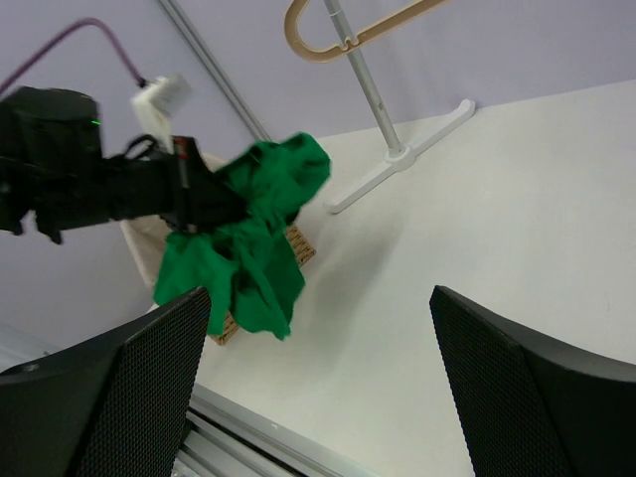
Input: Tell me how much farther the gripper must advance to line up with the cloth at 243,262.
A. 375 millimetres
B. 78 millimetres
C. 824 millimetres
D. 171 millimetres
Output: D
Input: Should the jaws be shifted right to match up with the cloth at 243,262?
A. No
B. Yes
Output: A
